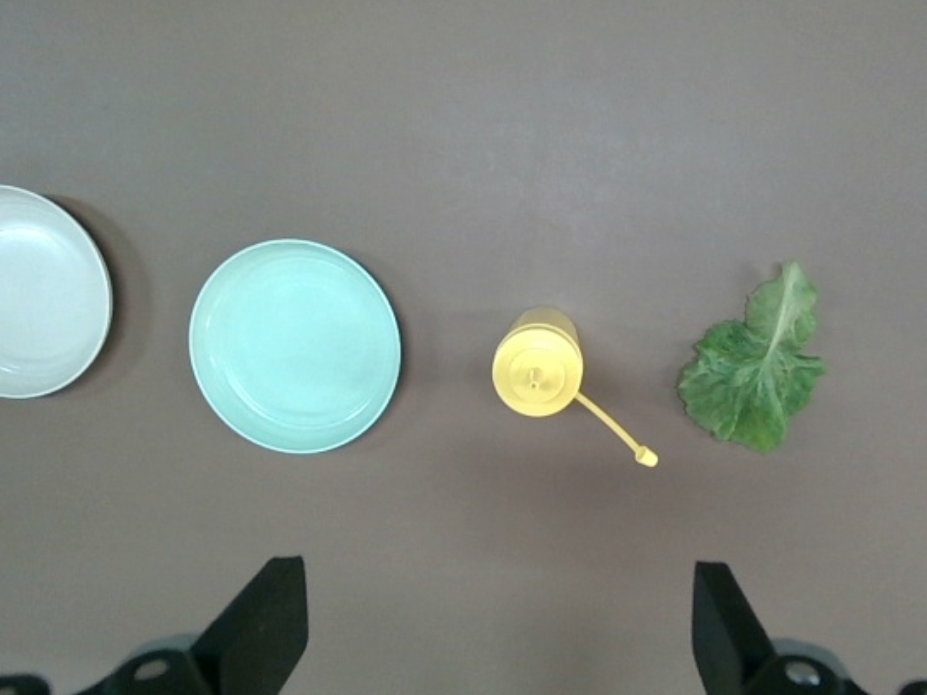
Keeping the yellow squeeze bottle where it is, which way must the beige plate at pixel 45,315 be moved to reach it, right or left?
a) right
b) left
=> a
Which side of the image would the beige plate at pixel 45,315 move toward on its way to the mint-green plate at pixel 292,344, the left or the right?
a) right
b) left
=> a
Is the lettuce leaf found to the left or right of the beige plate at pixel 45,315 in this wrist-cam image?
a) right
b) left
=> a
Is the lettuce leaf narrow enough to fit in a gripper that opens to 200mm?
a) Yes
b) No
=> a
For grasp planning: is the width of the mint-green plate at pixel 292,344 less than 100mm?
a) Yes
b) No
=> b
